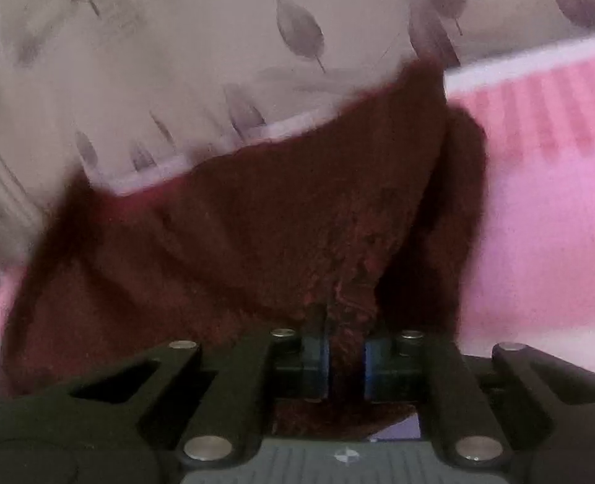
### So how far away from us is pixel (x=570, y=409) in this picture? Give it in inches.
2.3

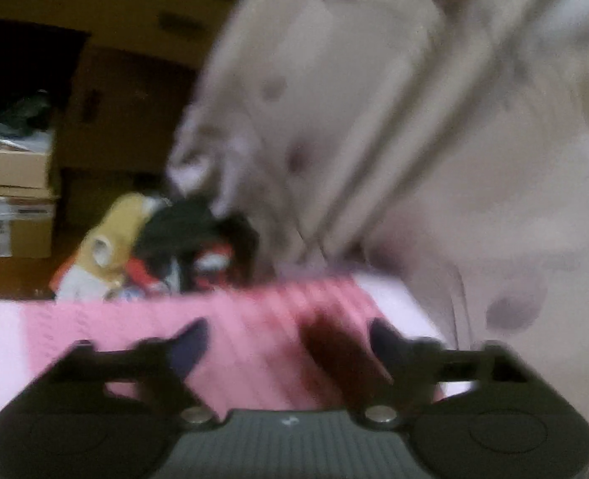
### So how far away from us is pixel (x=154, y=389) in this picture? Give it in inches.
2.6

